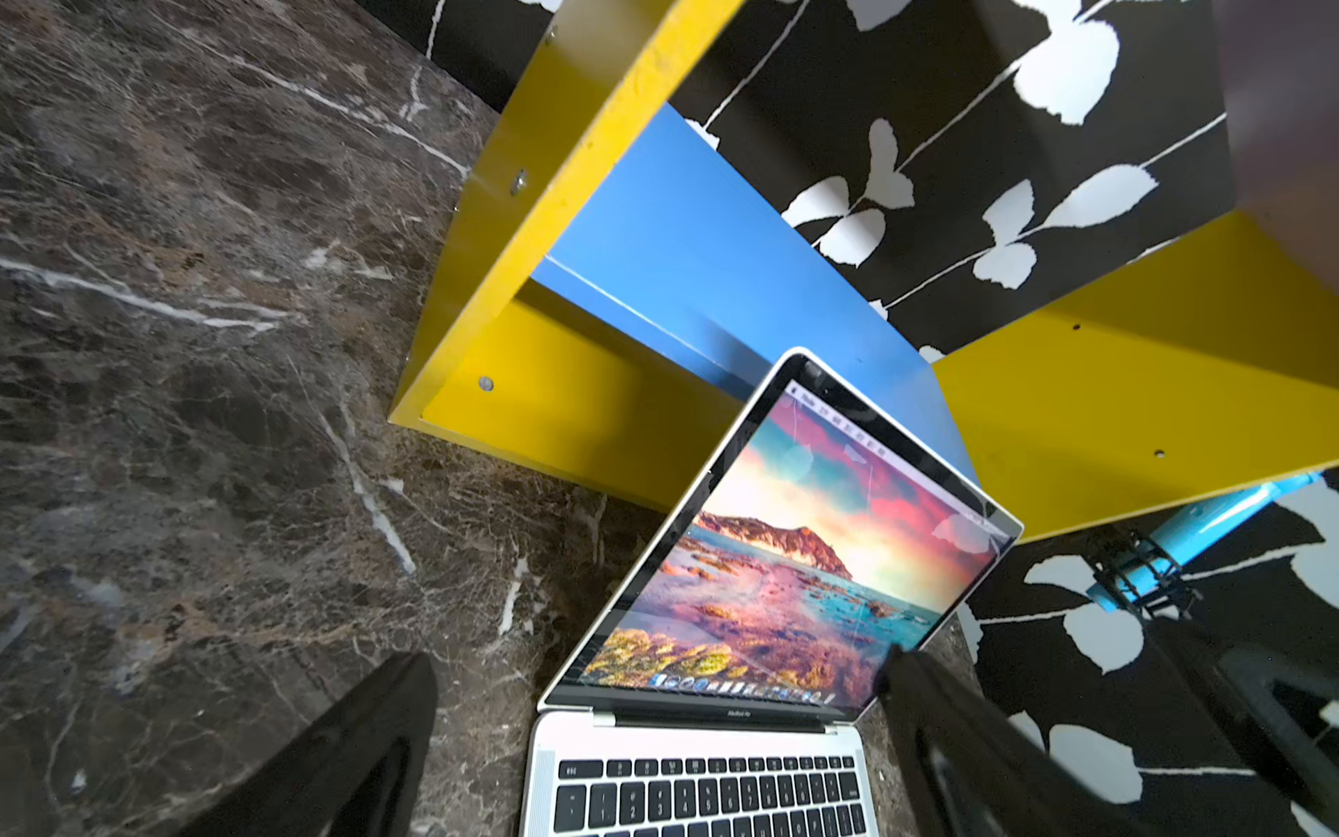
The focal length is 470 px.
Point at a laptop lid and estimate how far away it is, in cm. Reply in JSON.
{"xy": [830, 538], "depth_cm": 25.2}
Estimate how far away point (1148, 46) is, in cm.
43.0
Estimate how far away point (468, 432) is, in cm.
26.6
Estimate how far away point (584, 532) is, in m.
0.30
